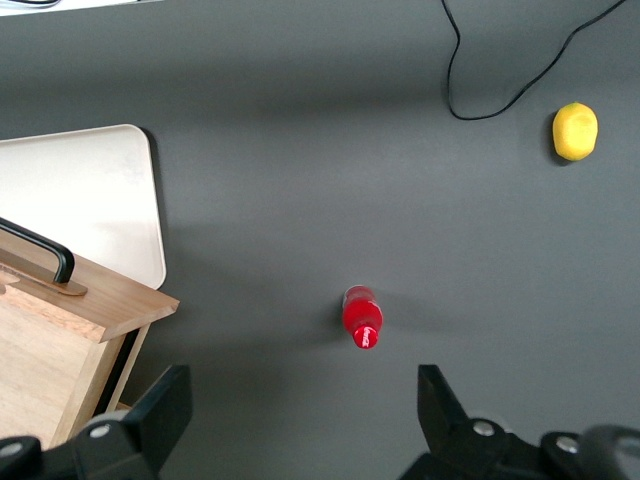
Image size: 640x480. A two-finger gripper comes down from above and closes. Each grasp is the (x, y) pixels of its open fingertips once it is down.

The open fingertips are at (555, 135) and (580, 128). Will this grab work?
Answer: No

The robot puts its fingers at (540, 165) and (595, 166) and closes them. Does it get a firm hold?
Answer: No

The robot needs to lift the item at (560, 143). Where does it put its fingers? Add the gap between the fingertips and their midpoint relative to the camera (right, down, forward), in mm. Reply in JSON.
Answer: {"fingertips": [[540, 114], [598, 116]], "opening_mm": 86, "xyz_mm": [365, -187, 571]}

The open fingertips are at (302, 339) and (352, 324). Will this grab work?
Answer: No

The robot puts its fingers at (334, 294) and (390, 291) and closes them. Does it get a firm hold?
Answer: No

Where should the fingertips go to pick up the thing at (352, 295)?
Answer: [[338, 332], [389, 317]]

